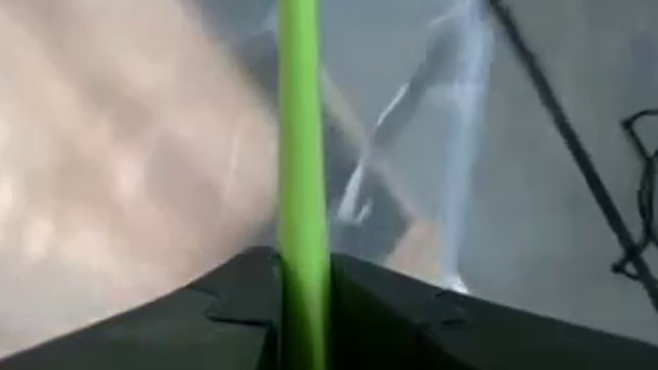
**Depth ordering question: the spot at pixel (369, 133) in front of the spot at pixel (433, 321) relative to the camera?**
No.

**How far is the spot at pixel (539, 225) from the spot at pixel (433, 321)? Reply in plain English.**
The vector from the spot at pixel (539, 225) to the spot at pixel (433, 321) has a length of 236.3 centimetres.

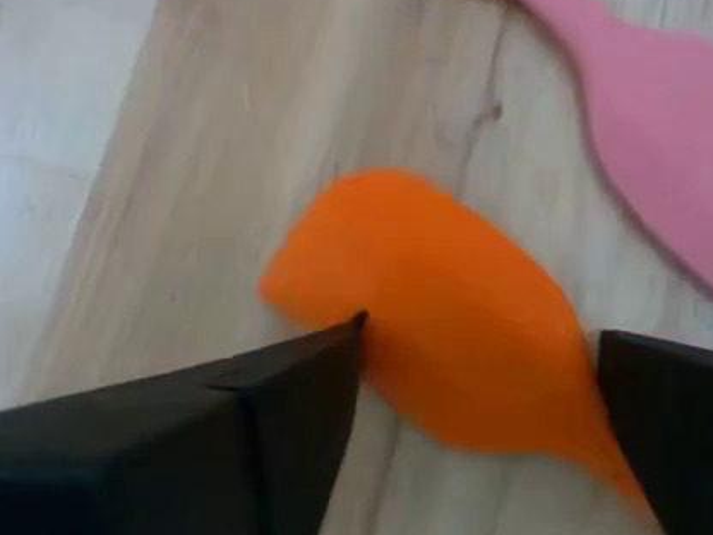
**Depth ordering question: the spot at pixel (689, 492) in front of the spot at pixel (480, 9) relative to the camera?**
Yes.

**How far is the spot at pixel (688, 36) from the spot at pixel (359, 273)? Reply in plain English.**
The vector from the spot at pixel (688, 36) to the spot at pixel (359, 273) has a length of 8.0 centimetres.

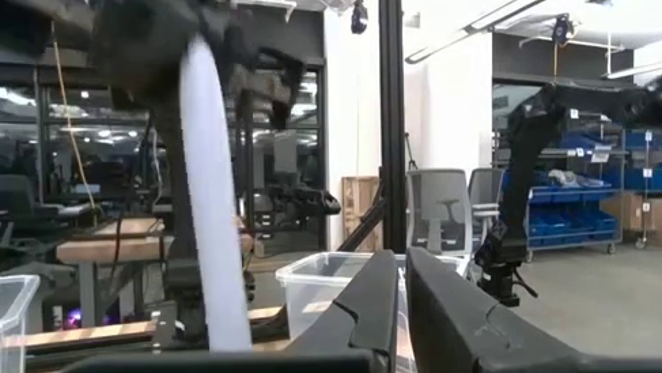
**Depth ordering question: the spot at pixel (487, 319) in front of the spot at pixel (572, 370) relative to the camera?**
No.

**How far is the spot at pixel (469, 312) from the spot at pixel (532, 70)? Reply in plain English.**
The vector from the spot at pixel (469, 312) to the spot at pixel (532, 70) has a length of 560.2 centimetres.

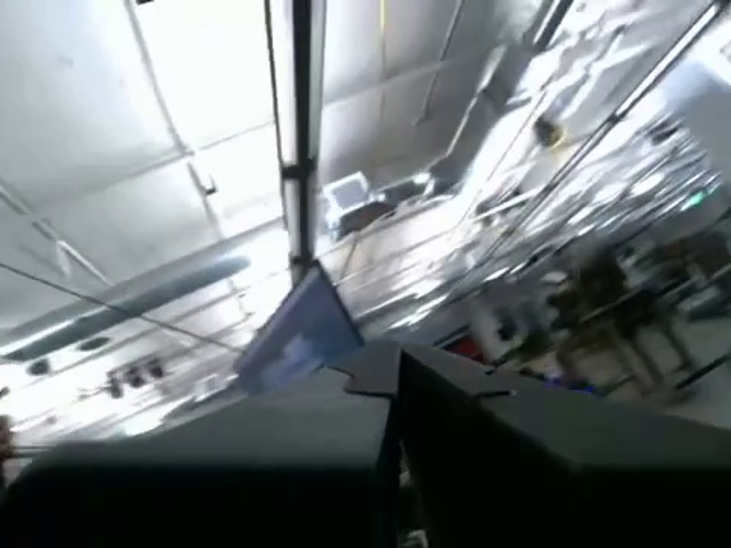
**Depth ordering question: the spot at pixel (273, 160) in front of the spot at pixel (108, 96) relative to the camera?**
No.

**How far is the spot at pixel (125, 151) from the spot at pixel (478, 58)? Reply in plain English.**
The vector from the spot at pixel (125, 151) to the spot at pixel (478, 58) has a length of 214.5 centimetres.

